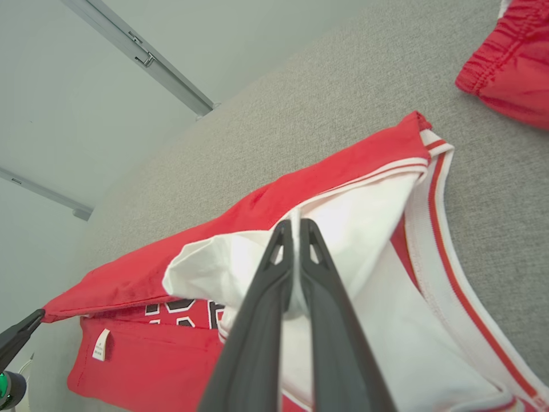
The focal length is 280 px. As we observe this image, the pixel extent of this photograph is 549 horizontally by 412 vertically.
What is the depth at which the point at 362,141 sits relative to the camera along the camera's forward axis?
17.1 cm

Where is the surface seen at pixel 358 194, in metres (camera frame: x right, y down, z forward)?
(0.044, -0.006, 0.146)

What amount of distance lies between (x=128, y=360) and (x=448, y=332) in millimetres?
280

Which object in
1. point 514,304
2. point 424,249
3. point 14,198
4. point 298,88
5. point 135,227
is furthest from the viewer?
point 14,198

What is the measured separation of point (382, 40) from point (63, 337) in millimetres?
600

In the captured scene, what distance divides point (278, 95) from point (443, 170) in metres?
0.214

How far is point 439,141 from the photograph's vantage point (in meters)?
0.160

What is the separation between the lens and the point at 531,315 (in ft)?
0.376

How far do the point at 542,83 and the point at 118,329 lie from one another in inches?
15.22

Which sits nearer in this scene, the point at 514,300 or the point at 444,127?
the point at 514,300

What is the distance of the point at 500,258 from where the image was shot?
128 millimetres

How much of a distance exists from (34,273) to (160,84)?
0.930 meters

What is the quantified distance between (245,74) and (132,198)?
0.405 meters

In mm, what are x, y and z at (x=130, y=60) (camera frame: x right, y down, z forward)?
(-338, -341, 657)

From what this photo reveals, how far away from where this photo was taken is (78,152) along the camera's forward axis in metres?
0.909

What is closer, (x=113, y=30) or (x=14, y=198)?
(x=113, y=30)

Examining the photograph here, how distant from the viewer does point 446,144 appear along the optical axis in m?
0.159

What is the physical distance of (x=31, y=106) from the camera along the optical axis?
0.754m

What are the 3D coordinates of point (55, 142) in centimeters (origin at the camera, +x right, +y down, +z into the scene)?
(-67.5, -19.7, 87.0)

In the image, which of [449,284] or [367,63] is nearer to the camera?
[449,284]

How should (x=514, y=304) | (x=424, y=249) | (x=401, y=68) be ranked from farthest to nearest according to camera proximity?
(x=401, y=68) → (x=424, y=249) → (x=514, y=304)

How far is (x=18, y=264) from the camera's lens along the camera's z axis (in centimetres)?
104.2

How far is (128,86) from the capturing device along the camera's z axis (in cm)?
71.7
